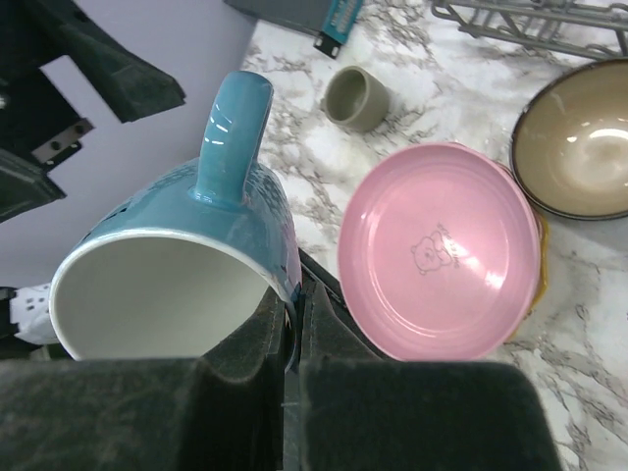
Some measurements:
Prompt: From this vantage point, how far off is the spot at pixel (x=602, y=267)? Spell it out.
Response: Thirty centimetres.

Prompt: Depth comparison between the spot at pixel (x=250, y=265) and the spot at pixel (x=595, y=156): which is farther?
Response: The spot at pixel (x=595, y=156).

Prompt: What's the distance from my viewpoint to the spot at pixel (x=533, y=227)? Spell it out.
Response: Twenty-seven centimetres.

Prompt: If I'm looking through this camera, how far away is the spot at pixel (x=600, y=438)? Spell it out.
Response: Thirty centimetres.

